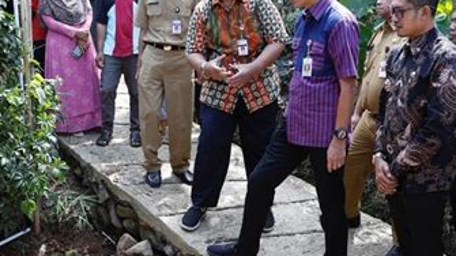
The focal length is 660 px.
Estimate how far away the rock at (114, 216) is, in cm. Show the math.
Edge pixels: (108, 200), (118, 228)
Real size ~ 24.2 cm
Size in the image = sqrt((118 - 108)**2 + (228 - 200)**2) = 30 px
Depth = focal length * real size / size in the image = 660 * 24.2 / 30 = 532.4 cm
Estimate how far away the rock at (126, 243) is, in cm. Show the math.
Edge pixels: (116, 250), (133, 237)
Real size ~ 16.0 cm
Size in the image = sqrt((133 - 116)**2 + (250 - 237)**2) = 21 px
Depth = focal length * real size / size in the image = 660 * 16.0 / 21 = 502.9 cm
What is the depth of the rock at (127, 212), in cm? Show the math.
Edge pixels: (115, 209), (137, 215)
Real size ~ 17.1 cm
Size in the image = sqrt((137 - 115)**2 + (215 - 209)**2) = 23 px
Depth = focal length * real size / size in the image = 660 * 17.1 / 23 = 490.7 cm
